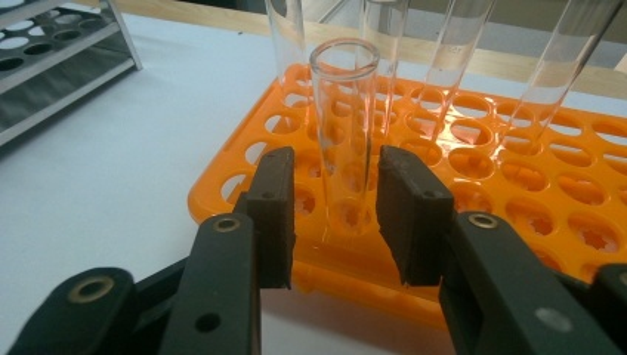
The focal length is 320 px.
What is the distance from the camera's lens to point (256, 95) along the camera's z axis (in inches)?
10.34

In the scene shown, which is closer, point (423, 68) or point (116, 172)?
point (116, 172)

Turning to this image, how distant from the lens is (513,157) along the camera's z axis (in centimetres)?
14.5

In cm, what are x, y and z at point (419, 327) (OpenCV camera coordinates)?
(4.7, 6.7, 14.2)

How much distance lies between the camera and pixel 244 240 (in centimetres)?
6.7

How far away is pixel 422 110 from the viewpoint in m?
0.169

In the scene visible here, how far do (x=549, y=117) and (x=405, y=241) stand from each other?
0.110 metres

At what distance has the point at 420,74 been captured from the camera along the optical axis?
0.937 ft

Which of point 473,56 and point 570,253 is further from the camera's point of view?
point 473,56

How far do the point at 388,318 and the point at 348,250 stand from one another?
2.10 inches

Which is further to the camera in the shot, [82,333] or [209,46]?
[209,46]

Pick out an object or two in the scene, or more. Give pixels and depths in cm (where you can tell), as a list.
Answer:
- orange rack [500, 203]: 12.7 cm
- clear glass tube [343, 133]

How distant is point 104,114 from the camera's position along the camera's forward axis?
0.797 feet

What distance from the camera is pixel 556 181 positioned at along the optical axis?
0.136 m

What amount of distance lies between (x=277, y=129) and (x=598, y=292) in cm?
13.3

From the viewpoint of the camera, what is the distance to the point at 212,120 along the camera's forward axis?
240 millimetres

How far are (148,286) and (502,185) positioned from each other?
0.133 metres

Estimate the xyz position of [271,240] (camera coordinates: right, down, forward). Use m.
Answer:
(-0.010, 0.015, 0.077)
